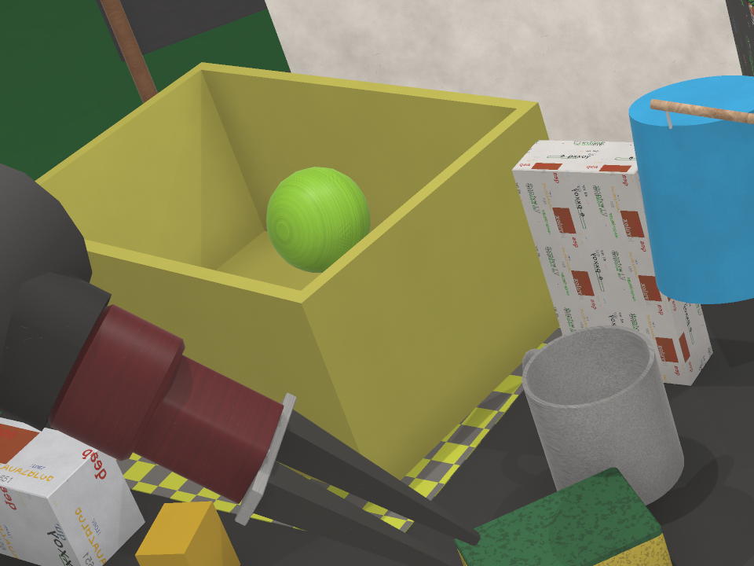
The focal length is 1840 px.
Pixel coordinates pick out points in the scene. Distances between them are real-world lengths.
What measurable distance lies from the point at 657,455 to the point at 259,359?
284 mm

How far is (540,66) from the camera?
74.38 inches

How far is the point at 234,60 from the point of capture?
4297 mm

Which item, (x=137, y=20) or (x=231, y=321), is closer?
(x=231, y=321)

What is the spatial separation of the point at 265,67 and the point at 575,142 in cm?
300.3

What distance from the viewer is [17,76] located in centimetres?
464.3

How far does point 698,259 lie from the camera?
1.07 metres

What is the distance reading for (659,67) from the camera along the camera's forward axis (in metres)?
1.84

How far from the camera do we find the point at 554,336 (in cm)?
138.3

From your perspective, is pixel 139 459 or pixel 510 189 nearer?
pixel 510 189

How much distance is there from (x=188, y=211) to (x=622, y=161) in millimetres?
504

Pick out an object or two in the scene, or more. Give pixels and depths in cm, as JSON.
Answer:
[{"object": "mug", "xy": [611, 423], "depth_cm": 115.5}]

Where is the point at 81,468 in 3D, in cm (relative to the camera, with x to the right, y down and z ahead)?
(-20.8, 13.0, 129.0)

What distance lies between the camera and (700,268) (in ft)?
3.53

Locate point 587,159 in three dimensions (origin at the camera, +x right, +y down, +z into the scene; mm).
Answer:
(141, -82, 1228)

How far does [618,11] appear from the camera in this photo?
1818 mm

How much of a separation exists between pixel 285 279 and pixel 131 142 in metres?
0.17

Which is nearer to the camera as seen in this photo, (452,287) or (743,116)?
(743,116)
